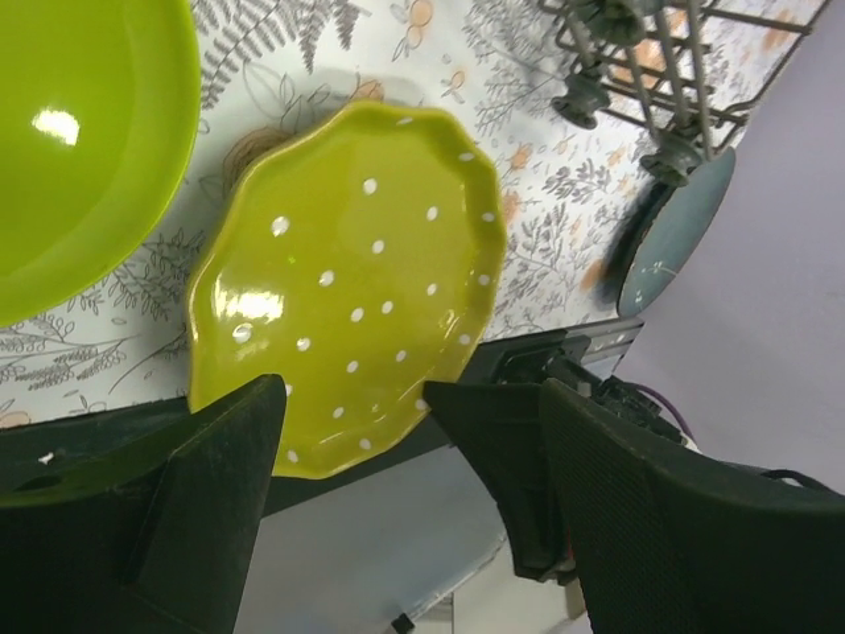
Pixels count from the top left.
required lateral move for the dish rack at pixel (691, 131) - Right
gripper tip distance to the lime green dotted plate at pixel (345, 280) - 12.7 cm
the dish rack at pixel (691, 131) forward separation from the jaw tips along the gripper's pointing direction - 16.7 cm
